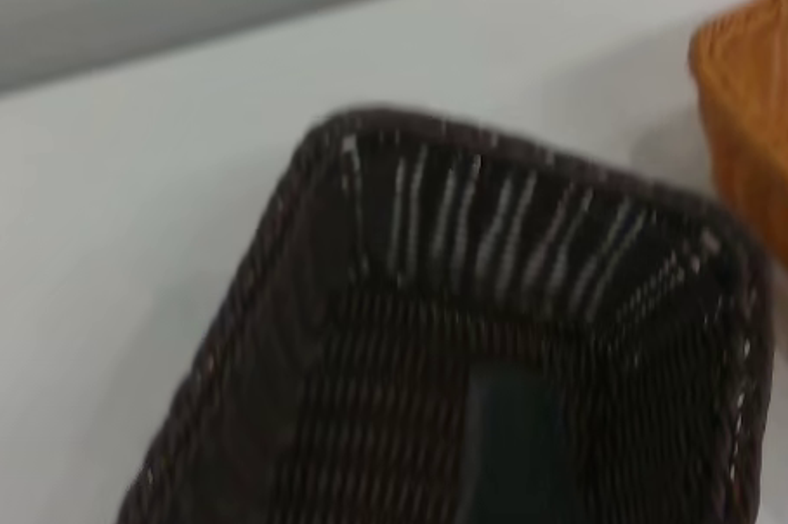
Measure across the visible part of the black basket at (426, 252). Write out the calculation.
Real size ~ 23.3 cm
Opposite edges: (195, 362), (769, 362)
Size in pixels = 769 - 195 = 574 px
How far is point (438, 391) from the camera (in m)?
0.525
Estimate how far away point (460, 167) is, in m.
0.508
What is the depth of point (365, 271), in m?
0.563
